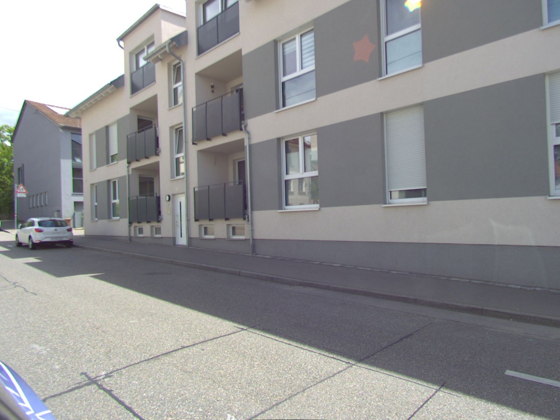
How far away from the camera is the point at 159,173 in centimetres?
1832

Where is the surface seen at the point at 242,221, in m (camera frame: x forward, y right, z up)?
(11.51, -1.22, -0.36)

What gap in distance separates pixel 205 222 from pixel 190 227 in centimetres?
106

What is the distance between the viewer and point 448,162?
276 inches

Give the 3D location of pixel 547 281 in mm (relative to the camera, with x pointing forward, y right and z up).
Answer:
(5901, 4638, -1204)

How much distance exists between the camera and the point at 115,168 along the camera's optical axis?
18.5m

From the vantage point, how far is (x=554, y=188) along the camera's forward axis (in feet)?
19.6

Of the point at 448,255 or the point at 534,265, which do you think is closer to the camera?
the point at 534,265

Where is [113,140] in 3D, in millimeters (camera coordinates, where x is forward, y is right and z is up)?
(19109, -8959, 3617)

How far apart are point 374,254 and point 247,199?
471cm

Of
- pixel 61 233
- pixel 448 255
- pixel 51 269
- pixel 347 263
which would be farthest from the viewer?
pixel 61 233

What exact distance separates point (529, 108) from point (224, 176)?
10.6m

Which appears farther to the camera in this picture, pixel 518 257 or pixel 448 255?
pixel 448 255

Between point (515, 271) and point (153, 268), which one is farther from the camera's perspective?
point (153, 268)

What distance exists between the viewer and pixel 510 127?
627 centimetres

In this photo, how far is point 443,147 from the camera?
23.3 feet

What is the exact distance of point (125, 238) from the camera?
58.4ft

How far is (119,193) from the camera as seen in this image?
715 inches

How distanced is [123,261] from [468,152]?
1088 centimetres

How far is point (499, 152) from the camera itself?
636 cm

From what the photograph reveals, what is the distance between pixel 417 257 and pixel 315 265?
8.76 feet

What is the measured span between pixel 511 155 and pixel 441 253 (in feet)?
7.36

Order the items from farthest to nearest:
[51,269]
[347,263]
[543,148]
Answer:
[51,269], [347,263], [543,148]
